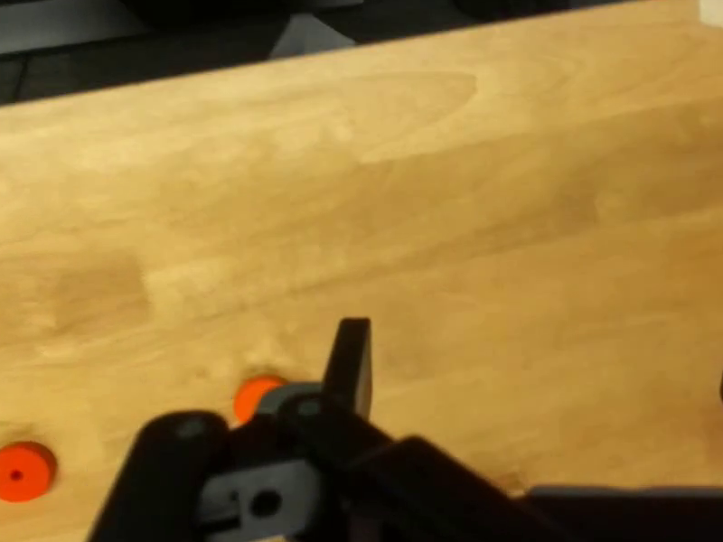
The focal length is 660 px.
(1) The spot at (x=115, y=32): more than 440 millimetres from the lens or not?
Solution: yes
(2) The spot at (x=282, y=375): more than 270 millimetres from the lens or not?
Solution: yes
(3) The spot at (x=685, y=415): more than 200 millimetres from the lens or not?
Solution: yes
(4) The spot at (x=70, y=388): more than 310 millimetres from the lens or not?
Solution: yes
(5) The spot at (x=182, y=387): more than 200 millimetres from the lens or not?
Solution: yes
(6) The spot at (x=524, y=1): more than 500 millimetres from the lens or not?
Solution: yes
